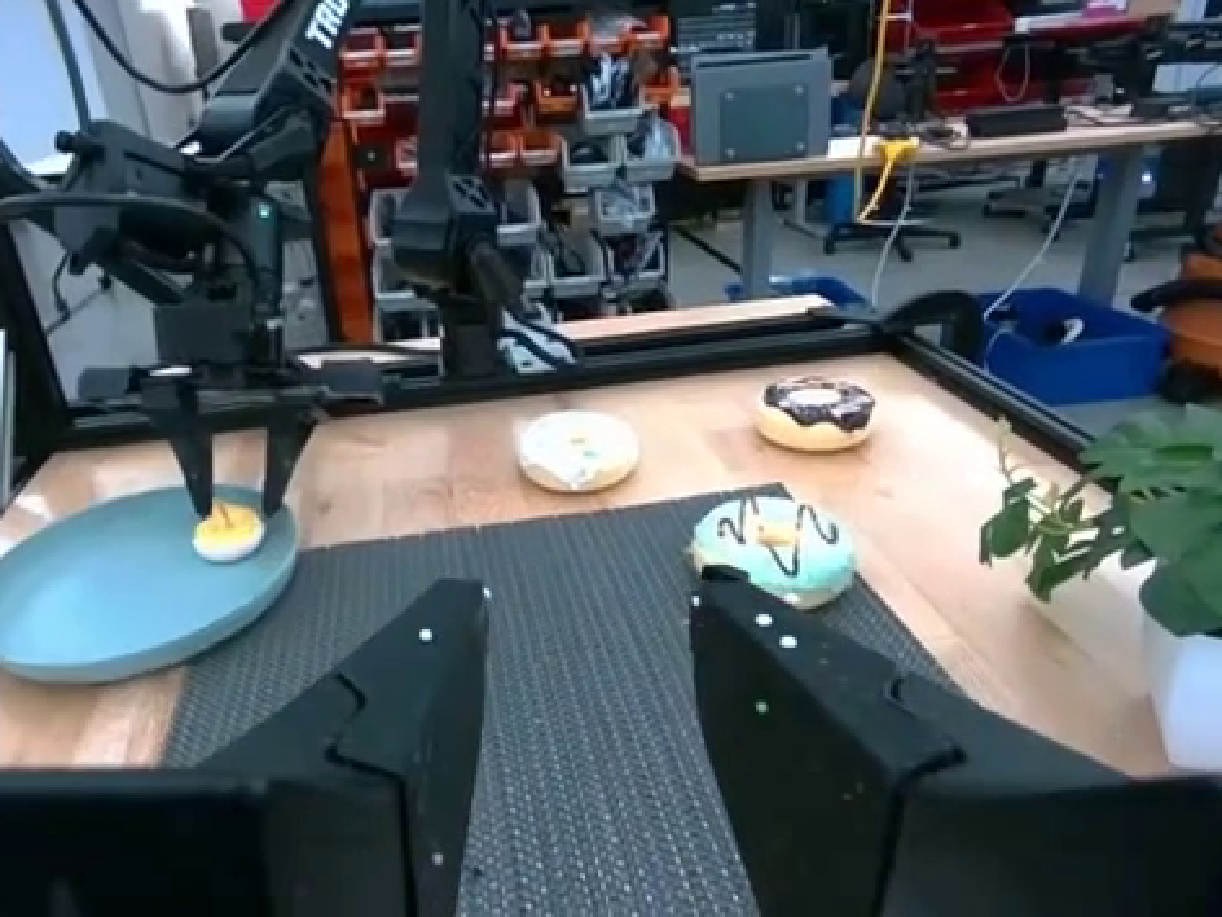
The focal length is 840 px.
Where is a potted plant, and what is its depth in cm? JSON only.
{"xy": [1212, 519], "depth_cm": 27.0}
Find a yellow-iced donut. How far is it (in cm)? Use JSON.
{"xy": [229, 537], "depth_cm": 50.0}
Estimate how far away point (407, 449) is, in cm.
63.9
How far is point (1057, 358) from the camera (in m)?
2.36
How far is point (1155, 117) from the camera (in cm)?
235.1
